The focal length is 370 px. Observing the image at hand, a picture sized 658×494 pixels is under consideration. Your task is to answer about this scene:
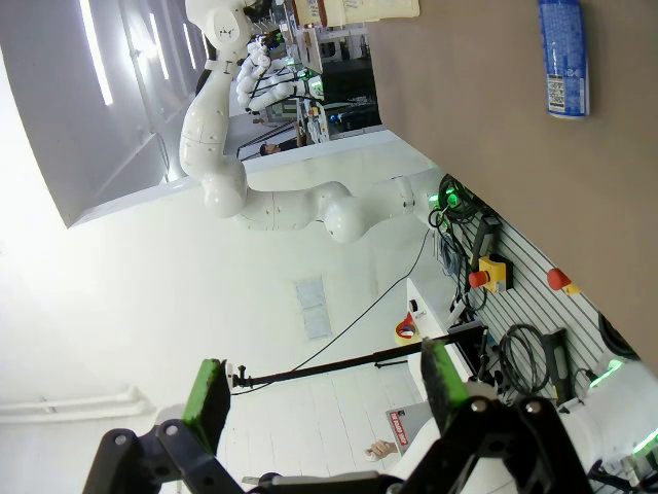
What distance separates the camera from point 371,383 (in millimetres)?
3164

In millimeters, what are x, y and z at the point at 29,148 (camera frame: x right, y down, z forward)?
(-1849, -649, 1671)

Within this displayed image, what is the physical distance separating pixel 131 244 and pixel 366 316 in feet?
5.703

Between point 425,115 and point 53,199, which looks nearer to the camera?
point 425,115

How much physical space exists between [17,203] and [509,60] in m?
2.698

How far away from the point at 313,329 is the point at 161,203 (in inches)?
55.96

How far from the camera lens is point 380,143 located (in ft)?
6.682

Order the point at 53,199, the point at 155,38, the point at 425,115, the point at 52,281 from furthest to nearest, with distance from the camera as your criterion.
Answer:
the point at 155,38
the point at 52,281
the point at 53,199
the point at 425,115

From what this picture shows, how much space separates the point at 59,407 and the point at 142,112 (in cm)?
347.9

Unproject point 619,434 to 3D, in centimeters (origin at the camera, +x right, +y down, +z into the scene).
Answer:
(41.0, 25.5, 35.7)

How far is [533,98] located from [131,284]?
2498mm

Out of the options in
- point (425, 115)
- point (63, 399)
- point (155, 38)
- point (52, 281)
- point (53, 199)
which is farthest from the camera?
point (155, 38)

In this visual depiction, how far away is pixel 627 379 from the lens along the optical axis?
415 millimetres

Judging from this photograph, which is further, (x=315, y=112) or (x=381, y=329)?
(x=315, y=112)

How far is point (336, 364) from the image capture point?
803 millimetres

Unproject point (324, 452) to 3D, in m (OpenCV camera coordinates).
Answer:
(-0.036, 1.581, 2.661)

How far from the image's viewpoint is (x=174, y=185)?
219.9 cm

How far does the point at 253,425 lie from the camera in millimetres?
2927

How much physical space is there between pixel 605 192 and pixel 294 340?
8.518ft

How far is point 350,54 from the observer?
14.598 ft

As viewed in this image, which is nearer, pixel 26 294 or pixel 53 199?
pixel 53 199

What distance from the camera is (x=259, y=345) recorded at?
8.965 feet

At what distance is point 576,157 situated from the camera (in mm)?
375
